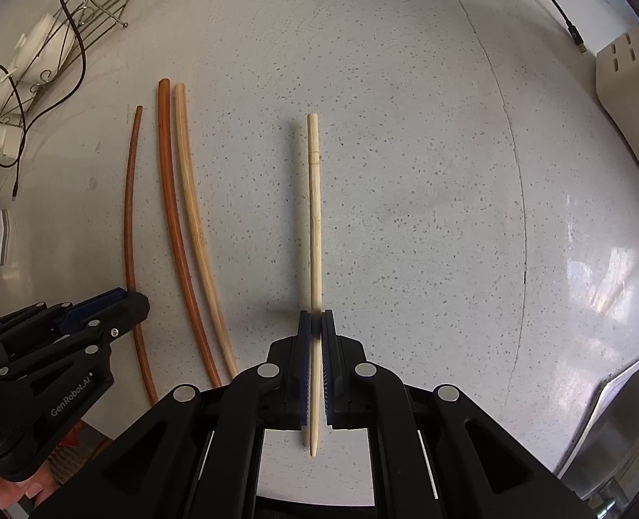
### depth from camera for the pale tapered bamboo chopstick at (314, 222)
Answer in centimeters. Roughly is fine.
13

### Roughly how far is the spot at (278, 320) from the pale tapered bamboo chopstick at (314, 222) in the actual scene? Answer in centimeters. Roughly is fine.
6

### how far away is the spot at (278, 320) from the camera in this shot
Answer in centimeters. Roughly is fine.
14

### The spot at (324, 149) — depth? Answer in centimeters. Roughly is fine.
13

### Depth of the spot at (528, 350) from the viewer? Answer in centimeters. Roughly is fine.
12

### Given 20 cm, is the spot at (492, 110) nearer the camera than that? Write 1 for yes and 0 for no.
1

